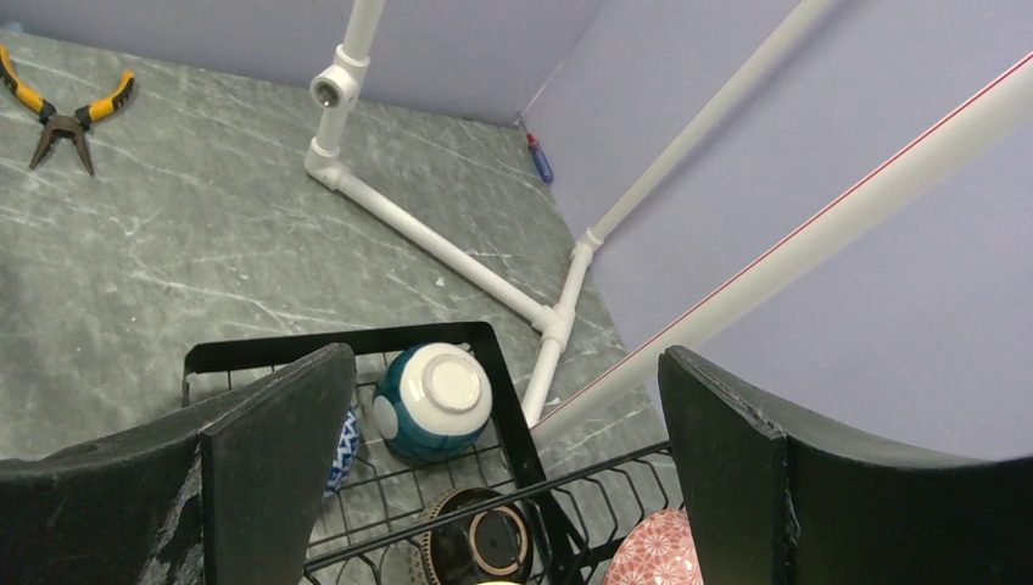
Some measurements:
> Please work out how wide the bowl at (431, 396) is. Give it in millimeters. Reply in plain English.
Somewhere near 103 mm.
